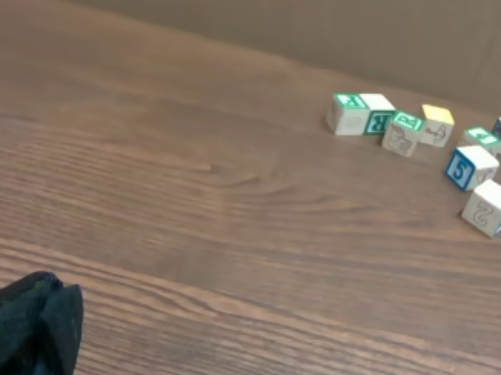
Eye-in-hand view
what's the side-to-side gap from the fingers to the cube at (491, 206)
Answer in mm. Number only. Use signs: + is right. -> 144
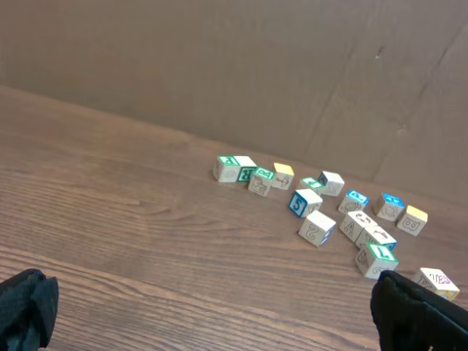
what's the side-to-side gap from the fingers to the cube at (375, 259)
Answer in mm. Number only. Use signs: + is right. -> 201
